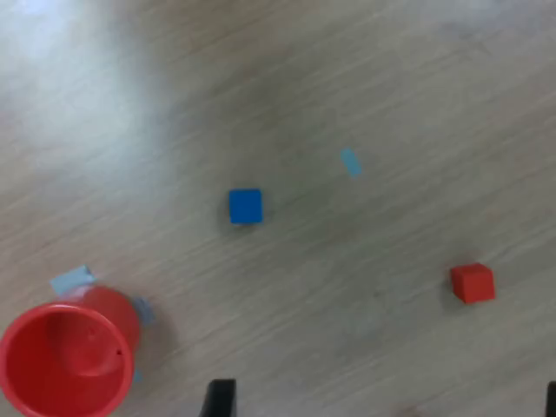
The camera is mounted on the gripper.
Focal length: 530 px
Side to side, the width of the small red cube near (x=472, y=280) is about 3 centimetres.
The red cup near (x=66, y=351) sits 45 centimetres from the camera.
